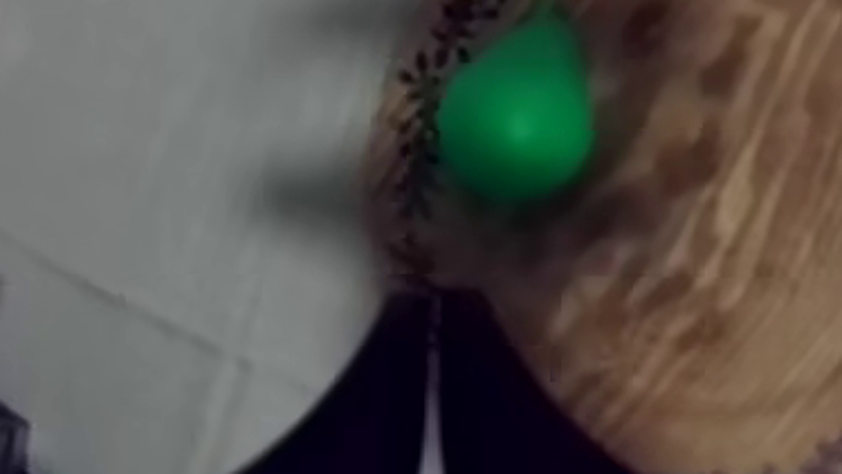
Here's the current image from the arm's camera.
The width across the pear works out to 71 mm.
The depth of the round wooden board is 370 mm.
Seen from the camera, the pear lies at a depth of 340 mm.
